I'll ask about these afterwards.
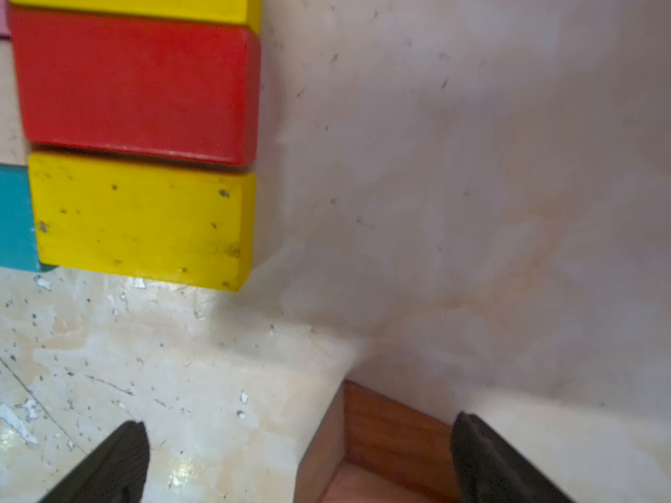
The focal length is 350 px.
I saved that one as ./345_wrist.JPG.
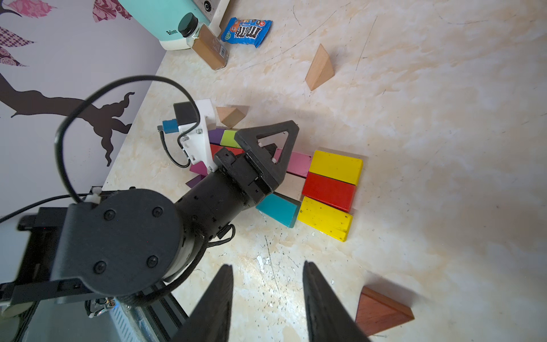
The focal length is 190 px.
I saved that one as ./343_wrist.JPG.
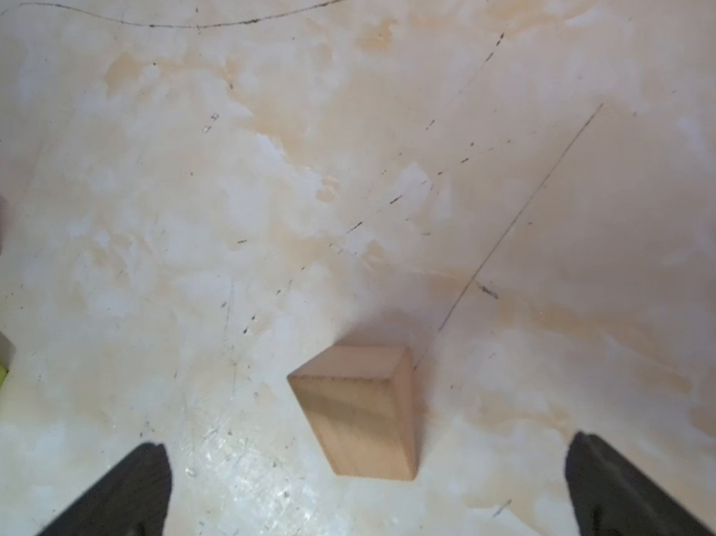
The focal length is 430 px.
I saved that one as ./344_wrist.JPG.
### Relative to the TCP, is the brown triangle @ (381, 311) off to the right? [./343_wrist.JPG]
Yes

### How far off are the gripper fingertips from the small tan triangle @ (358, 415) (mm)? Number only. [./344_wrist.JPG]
31

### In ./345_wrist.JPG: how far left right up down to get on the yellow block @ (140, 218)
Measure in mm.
45 left, 48 up

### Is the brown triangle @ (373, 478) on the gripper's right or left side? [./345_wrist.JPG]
right

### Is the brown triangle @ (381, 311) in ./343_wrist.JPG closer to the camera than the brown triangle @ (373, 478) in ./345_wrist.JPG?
No

